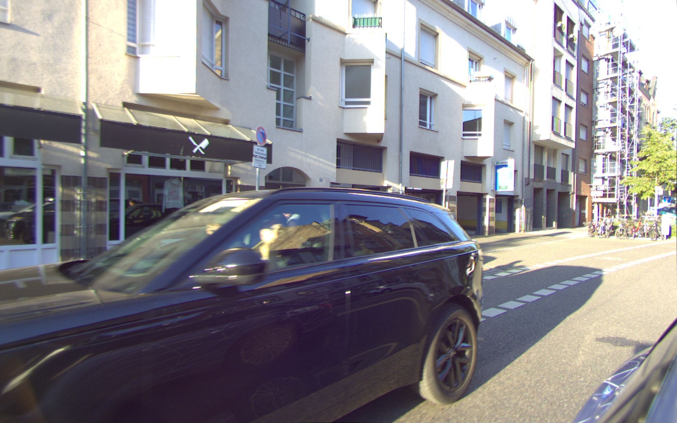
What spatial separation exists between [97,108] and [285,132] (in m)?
4.83

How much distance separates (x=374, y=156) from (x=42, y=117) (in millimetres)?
11363

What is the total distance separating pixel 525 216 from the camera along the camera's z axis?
21622 mm

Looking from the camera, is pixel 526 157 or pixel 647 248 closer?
pixel 647 248

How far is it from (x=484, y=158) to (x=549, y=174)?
913cm

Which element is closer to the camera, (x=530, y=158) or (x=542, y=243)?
(x=542, y=243)

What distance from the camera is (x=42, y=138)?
242 inches

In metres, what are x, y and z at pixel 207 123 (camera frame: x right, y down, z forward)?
(-3.28, -2.09, 9.08)

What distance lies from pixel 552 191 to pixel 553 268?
19.9 m

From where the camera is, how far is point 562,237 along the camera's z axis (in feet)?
60.9

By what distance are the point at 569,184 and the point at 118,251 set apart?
31.4 metres

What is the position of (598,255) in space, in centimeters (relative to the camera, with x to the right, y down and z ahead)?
(877, 152, 1159)

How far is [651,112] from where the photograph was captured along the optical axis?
152 ft

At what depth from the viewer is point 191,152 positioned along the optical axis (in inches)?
306

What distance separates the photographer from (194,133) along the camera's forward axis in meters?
7.82

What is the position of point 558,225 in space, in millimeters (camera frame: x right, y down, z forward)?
(16387, 1239, 25523)

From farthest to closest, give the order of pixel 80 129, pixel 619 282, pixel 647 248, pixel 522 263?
pixel 647 248
pixel 522 263
pixel 619 282
pixel 80 129

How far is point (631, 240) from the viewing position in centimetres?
1672

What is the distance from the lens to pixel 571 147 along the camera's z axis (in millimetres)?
27128

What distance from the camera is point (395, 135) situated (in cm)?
1407

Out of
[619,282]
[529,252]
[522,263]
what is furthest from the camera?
[529,252]

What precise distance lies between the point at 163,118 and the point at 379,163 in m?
8.75

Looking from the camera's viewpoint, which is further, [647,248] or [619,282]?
[647,248]
